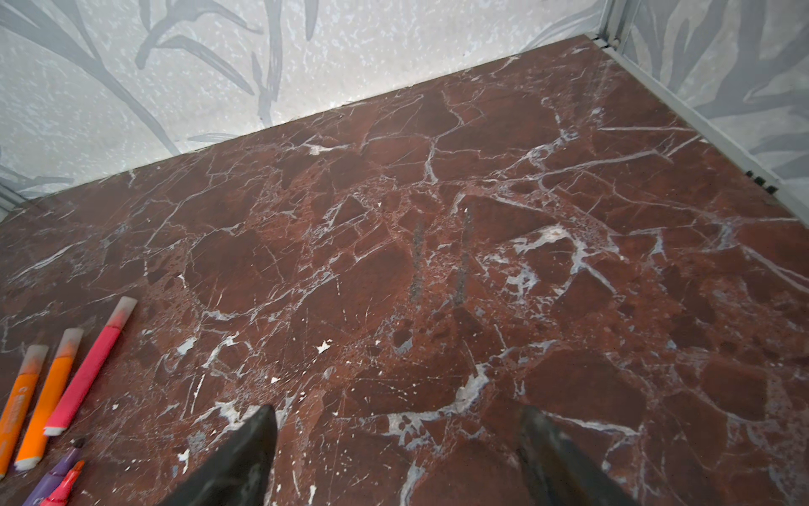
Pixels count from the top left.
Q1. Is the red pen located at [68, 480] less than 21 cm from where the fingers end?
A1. No

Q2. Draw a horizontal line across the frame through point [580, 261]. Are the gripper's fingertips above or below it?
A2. Below

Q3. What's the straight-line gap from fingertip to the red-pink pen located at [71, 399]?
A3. About 37.7 cm

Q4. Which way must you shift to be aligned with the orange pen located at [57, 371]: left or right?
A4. Left

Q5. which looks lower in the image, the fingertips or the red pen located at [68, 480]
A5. The red pen located at [68, 480]

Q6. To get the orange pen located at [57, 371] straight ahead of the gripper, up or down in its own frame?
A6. Down

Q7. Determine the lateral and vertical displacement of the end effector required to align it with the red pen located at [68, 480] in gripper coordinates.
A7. 27.5 cm to the left, 18.1 cm down

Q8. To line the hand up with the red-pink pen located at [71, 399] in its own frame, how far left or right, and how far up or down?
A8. 31.6 cm to the left, 15.8 cm down

